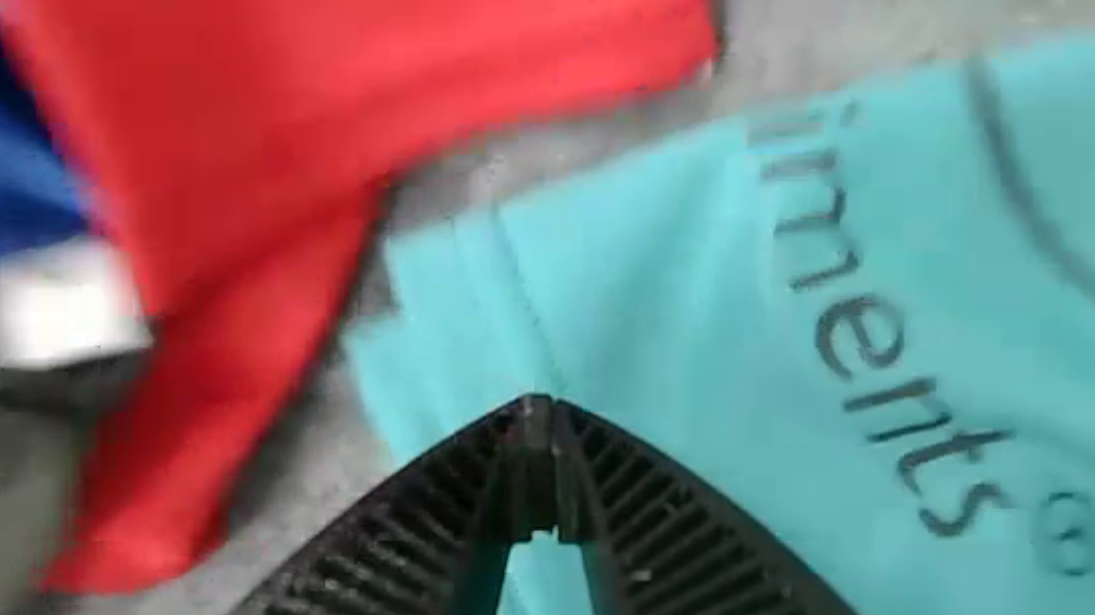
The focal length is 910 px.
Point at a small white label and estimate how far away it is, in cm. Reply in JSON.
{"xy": [59, 304], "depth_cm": 13.3}
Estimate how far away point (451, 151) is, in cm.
17.0
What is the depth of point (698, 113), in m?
0.163
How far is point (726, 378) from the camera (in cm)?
16.0
